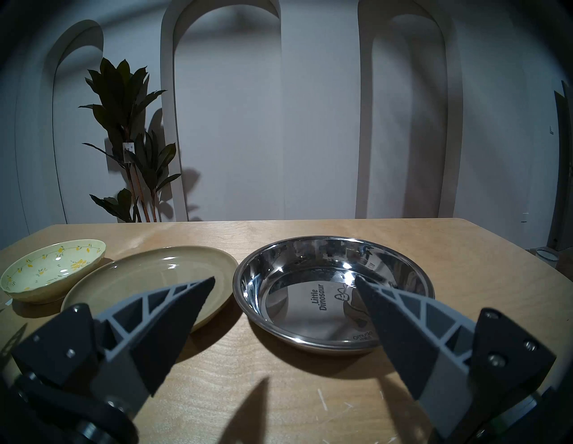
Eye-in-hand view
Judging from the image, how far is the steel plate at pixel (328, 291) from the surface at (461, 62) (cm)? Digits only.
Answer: 196.5
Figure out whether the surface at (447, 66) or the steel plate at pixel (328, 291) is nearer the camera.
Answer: steel plate at pixel (328, 291)
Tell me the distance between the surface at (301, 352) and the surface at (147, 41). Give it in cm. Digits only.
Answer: 187.6
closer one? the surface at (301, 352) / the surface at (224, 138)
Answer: surface at (301, 352)
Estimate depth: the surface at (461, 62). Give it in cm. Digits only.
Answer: 120.2
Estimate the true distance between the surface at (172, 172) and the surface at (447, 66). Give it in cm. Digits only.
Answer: 222.7
